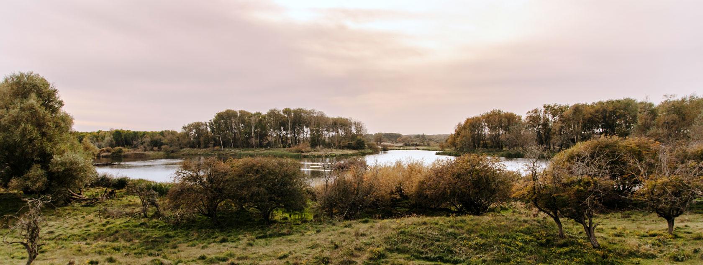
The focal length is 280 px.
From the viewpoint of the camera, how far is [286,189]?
19.1 meters

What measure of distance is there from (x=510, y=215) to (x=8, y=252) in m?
26.9

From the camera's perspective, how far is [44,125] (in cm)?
2195

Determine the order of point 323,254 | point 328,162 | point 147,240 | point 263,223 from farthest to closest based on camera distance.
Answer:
1. point 328,162
2. point 263,223
3. point 147,240
4. point 323,254

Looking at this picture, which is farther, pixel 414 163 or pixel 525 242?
pixel 414 163

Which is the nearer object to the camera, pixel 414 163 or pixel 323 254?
pixel 323 254

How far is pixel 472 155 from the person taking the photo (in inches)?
827

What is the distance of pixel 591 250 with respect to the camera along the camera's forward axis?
11797 mm

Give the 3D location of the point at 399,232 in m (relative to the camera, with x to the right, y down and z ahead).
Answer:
(2.50, 5.19, 14.39)

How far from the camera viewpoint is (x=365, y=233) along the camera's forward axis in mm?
15180

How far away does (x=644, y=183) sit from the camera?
14367mm

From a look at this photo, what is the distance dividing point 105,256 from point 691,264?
23357mm

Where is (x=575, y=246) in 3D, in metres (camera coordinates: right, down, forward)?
(9.98, 5.07, 12.30)

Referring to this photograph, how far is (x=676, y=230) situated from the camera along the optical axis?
13602 mm

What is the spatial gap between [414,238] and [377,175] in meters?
10.3

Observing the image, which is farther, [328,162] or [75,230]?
[328,162]

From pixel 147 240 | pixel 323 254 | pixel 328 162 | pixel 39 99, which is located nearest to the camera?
pixel 323 254

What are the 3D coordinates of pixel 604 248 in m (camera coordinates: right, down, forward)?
(10.85, 4.98, 11.86)

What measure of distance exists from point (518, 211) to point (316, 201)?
15915 mm

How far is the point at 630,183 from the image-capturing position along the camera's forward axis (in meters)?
20.8

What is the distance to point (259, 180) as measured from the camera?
61.0 feet

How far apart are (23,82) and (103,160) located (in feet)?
238

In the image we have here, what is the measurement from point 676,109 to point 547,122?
32666 millimetres
